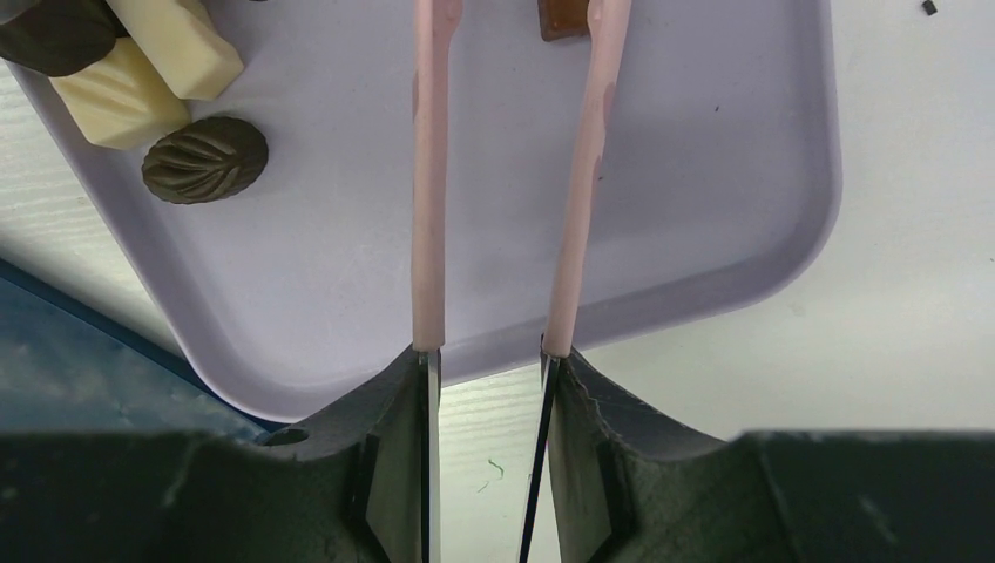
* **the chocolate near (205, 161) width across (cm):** 2.3
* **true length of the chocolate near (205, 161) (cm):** 3.8
